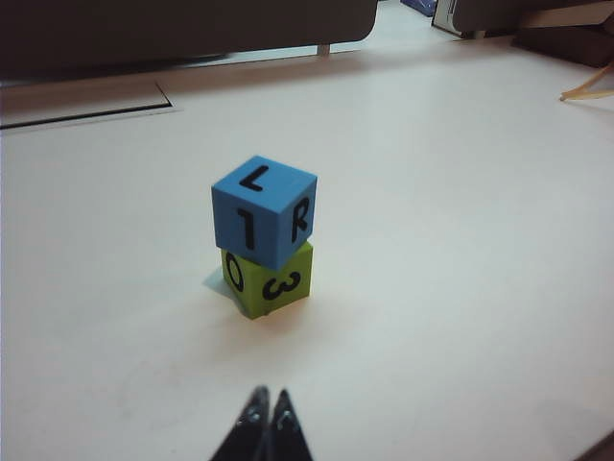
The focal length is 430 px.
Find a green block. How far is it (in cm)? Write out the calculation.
Location: (263, 290)
Endpoints: (228, 285), (310, 277)
Span in the image = sqrt((310 - 228)**2 + (285 - 277)**2) = 82 px
True span ~ 6.3 cm
Distance from the camera = focal length * true span / span in the image = 430 * 6.3 / 82 = 33.0 cm
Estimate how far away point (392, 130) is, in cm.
58.5
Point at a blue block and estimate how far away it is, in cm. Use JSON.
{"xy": [265, 201], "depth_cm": 26.4}
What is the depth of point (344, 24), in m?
0.79
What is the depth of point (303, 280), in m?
0.32
